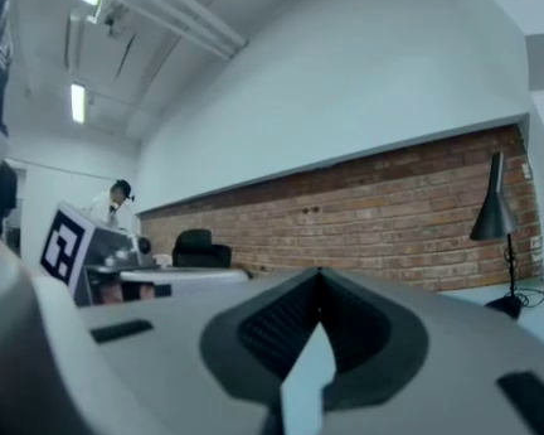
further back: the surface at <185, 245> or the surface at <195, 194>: the surface at <195, 194>
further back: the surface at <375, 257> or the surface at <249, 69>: the surface at <249, 69>
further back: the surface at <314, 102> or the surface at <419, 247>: the surface at <314, 102>
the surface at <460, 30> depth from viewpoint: 281 mm
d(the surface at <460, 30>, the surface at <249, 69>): 1406 mm
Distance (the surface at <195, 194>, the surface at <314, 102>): 1269 mm
